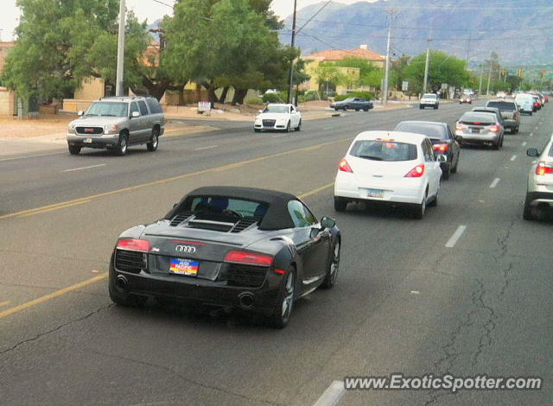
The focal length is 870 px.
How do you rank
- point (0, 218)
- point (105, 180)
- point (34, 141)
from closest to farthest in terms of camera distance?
point (0, 218), point (105, 180), point (34, 141)

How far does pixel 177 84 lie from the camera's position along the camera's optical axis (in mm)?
59875

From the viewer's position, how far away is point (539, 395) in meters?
6.84

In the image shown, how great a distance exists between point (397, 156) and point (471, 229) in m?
2.14

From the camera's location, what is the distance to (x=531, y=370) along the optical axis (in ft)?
24.5

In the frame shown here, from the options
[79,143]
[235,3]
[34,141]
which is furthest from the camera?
[235,3]

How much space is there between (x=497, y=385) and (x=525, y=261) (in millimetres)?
6145

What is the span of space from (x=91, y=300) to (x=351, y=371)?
10.9ft

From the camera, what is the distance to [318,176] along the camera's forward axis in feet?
79.6

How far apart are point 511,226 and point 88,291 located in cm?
938

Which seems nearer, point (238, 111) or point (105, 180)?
point (105, 180)

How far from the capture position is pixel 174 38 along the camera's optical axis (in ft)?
166

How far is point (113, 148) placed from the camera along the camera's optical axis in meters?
29.3

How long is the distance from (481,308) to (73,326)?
4.48 metres

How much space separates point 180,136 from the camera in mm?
42938

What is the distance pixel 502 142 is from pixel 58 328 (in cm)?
3359

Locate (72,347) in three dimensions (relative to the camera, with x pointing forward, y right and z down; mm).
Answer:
(7477, -1758, 1245)

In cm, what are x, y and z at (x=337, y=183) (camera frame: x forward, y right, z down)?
(1702, 119, -38)

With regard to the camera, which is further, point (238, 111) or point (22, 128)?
point (238, 111)

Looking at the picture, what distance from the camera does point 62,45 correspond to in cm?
4888

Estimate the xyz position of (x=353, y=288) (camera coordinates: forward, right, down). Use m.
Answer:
(10.43, 0.93, 1.03)

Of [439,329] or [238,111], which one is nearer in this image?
[439,329]

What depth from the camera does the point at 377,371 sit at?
721cm
